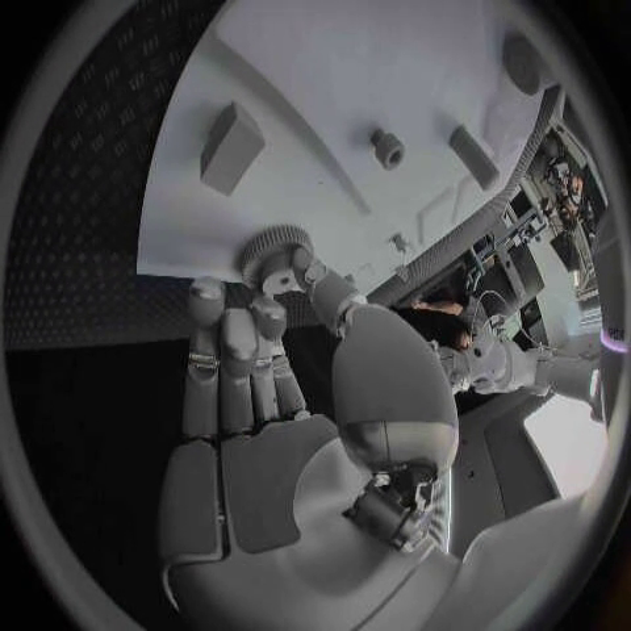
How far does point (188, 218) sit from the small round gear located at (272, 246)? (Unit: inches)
2

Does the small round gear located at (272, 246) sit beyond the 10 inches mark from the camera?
No.

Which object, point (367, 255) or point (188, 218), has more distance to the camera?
point (367, 255)

